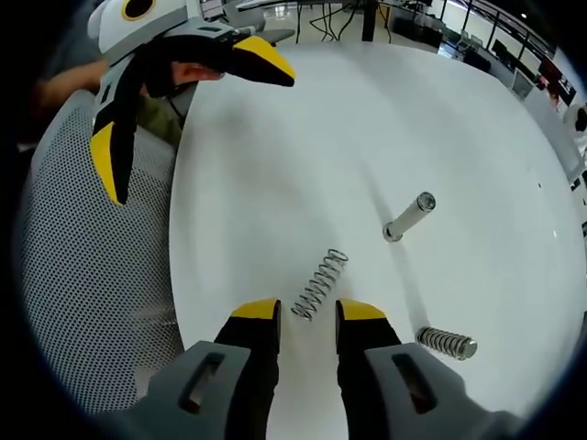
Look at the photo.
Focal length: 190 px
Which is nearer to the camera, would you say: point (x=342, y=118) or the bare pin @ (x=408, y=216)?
bare pin @ (x=408, y=216)
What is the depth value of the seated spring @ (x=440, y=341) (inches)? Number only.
3.1
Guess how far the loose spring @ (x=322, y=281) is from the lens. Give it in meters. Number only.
0.134
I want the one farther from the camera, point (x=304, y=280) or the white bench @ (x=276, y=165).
white bench @ (x=276, y=165)
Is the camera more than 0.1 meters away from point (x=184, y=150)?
Yep
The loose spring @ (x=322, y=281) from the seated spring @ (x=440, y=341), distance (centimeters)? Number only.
9.8
